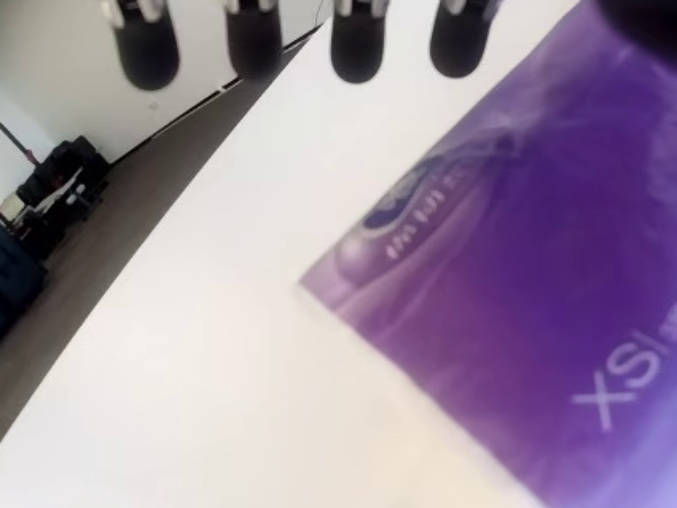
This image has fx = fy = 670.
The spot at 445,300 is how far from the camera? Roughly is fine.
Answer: 101 millimeters
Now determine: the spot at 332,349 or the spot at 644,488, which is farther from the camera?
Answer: The spot at 332,349
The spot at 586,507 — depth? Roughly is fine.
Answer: 66 millimeters
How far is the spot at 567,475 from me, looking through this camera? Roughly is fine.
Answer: 67 millimeters
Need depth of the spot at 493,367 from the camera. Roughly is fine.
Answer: 84 millimeters
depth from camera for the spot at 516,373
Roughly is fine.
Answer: 80 millimeters
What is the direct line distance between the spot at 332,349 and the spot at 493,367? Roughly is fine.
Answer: 170 millimeters
